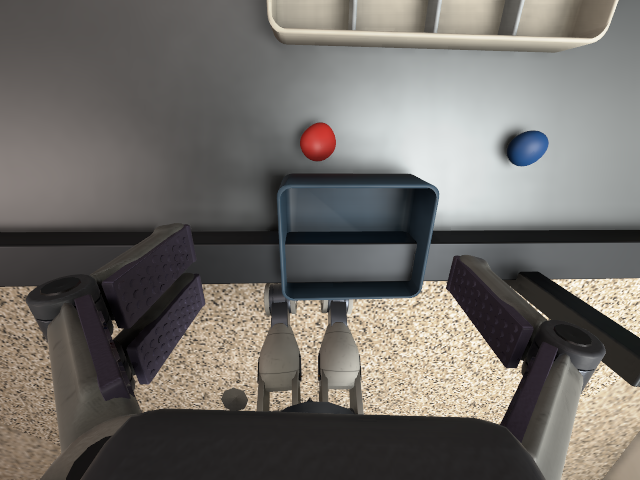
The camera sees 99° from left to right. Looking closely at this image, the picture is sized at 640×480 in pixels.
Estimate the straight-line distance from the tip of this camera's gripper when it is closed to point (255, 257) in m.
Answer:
0.117

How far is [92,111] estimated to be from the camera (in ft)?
0.691

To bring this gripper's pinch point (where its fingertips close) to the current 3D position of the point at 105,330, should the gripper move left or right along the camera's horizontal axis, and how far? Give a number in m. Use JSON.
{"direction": "left", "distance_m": 0.052}

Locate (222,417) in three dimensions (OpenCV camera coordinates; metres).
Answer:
(-0.007, 0.013, 0.021)

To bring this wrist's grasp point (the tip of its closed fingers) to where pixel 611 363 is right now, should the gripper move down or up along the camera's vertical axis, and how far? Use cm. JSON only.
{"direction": "down", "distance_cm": 6.6}

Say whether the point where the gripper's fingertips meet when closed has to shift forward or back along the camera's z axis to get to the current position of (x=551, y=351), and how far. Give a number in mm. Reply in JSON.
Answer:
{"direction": "back", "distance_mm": 57}

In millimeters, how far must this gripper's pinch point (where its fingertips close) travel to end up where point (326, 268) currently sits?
111

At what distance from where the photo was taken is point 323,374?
0.664m

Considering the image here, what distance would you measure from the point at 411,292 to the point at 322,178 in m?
0.126

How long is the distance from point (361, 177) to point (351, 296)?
0.100 metres

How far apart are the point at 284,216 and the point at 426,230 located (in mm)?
116

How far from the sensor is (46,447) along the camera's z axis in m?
1.633

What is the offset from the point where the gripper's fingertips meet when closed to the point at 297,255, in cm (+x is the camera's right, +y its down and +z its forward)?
(-2.1, 0.0, 10.4)

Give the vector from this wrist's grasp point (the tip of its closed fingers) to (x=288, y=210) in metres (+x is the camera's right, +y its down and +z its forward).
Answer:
(-0.030, -0.040, 0.114)

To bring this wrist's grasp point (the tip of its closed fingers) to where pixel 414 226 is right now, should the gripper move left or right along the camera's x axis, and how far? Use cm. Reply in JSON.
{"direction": "right", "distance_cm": 8.2}

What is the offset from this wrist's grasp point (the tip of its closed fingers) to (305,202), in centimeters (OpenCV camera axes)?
(-1.4, -4.7, 11.3)

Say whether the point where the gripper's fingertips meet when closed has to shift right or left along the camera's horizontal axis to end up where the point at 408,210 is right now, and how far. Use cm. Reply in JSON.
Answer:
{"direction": "right", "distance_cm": 8.0}

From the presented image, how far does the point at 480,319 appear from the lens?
0.106 m

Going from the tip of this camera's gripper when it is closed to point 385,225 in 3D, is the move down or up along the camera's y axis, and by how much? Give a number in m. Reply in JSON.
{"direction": "up", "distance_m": 0.028}

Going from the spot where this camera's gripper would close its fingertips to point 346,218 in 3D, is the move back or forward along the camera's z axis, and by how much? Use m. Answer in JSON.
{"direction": "forward", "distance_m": 0.121}
